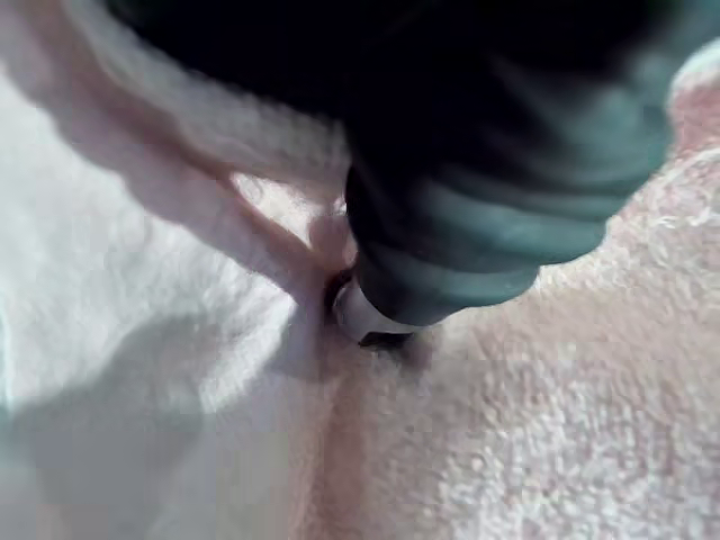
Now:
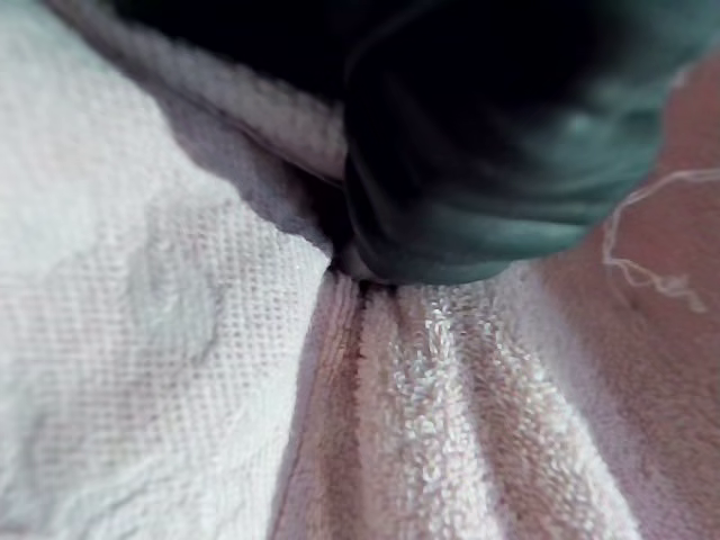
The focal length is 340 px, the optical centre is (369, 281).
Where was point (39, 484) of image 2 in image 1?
out of view
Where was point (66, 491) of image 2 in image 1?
out of view
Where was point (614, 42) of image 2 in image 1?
on the gripper
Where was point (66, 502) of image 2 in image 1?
out of view
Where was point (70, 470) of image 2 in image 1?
out of view
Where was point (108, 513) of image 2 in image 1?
out of view
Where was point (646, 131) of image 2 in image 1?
on the gripper
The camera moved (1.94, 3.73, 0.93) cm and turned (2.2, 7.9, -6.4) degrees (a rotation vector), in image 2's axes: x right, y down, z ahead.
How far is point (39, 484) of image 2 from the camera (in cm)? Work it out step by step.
Same point in image 1: out of view, so can't triangulate
Depth ≈ 6.9 cm
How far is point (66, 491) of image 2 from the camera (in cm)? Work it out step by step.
Same point in image 1: out of view, so can't triangulate
Depth ≈ 7.0 cm
